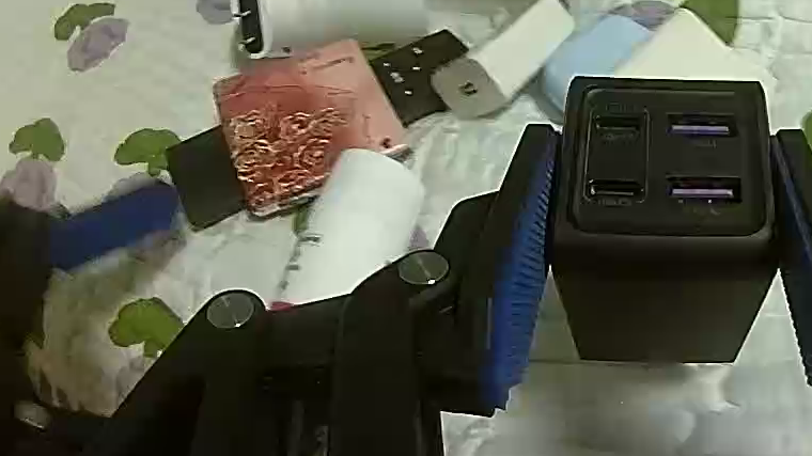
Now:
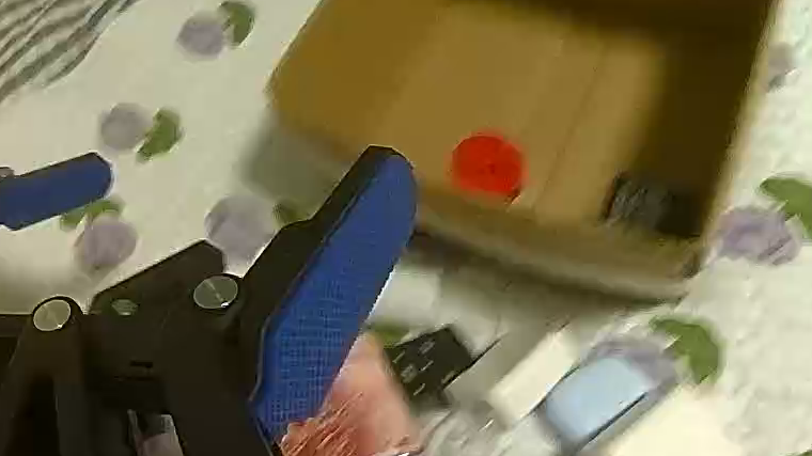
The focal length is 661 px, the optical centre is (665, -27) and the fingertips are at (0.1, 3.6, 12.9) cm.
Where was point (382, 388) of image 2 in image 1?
[367, 90]
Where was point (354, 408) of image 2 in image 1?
[334, 111]
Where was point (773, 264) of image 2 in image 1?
out of view
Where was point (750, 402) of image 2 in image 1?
[777, 53]
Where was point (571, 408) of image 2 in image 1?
[574, 65]
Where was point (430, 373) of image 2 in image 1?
[421, 72]
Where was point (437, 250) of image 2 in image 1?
out of view
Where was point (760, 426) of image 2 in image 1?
[791, 78]
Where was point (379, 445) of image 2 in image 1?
[363, 143]
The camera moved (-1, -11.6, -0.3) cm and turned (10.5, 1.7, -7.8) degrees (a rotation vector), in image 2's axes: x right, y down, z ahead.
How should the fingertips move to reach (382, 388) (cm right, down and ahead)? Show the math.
In image 1: (367, 90)
Lens distortion: too large to triangulate
Depth by eye: about 23.4 cm
Right of the camera: about -12.8 cm
Down from the camera: about 18.7 cm
From the fingertips = (right, down, depth) - fingertips = (-12.8, 18.7, 23.4) - (0.1, 3.6, 12.9) = (-12.9, 15.1, 10.5) cm
Between the fingers? no
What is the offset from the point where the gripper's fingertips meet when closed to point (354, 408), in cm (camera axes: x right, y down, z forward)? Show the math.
In image 1: (334, 111)
Lens distortion: too large to triangulate
Depth by eye: about 22.0 cm
Right of the camera: about -13.7 cm
Down from the camera: about 19.2 cm
From the fingertips = (right, down, depth) - fingertips = (-13.7, 19.2, 22.0) - (0.1, 3.6, 12.9) = (-13.8, 15.6, 9.1) cm
Between the fingers? no
